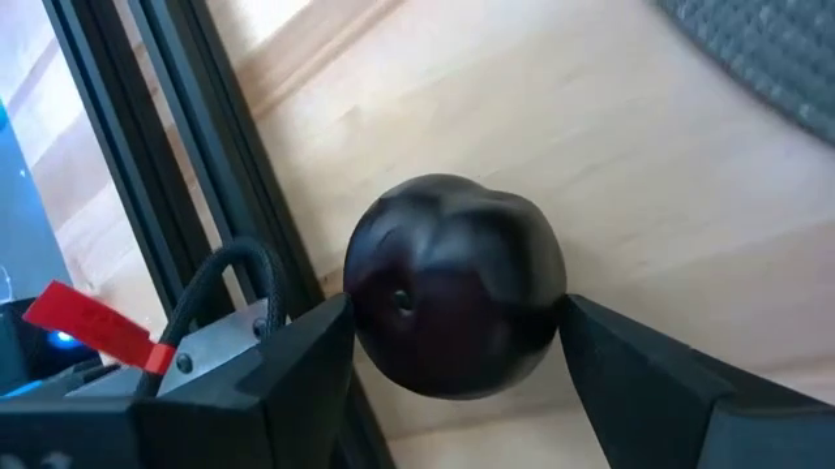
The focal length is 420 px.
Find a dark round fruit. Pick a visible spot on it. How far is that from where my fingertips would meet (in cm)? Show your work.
Where the fingertips would meet: pixel (460, 312), depth ≈ 11.0 cm
Dark round fruit: pixel (454, 304), depth ≈ 9.2 cm
Ahead = object depth - fingertip depth = 9.2 - 11.0 = -1.8 cm
Right of the fingertips ≈ -0.3 cm
Down from the fingertips ≈ -0.5 cm
Straight-line distance = √(ahead² + right² + down²) = √((-1.8)² + (-0.3)² + (-0.5)²) = 1.9 cm
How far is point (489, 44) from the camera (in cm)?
12.2
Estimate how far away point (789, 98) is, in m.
0.093
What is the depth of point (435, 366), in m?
0.096
